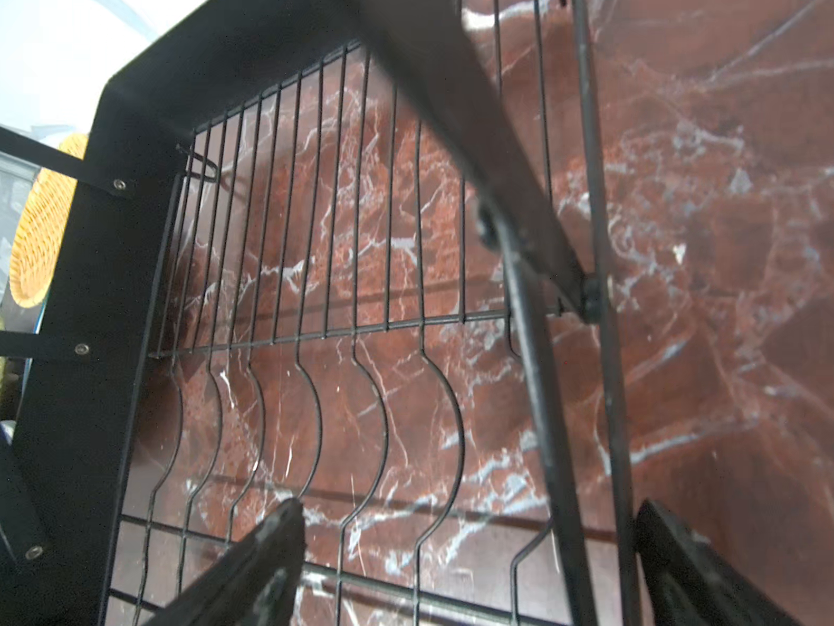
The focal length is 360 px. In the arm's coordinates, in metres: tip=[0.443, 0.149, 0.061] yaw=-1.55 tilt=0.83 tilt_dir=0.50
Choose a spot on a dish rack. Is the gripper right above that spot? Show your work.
Dish rack: pixel (174, 116)
Where the gripper would land: (527, 481)
Offset right in the image: about -0.234 m
Offset up in the image: about 0.209 m
Image right, in the arm's axes = (cos(yaw), sin(yaw)) = (cos(-1.55), sin(-1.55)) = (0.021, -1.000)
Image up, in the arm's axes = (-sin(yaw), cos(yaw)) = (1.000, 0.021)
Move = offset right * image right + offset up * image up = -0.234 * (0.021, -1.000) + 0.209 * (1.000, 0.021) = (0.204, 0.238) m
Target = tip + move = (0.443, 0.149) + (0.204, 0.238) = (0.647, 0.387) m
Distance to move = sqrt(0.204^2 + 0.238^2) = 0.313 m
Lined up (within 0.02 m)? 0.313 >= 0.02, so no
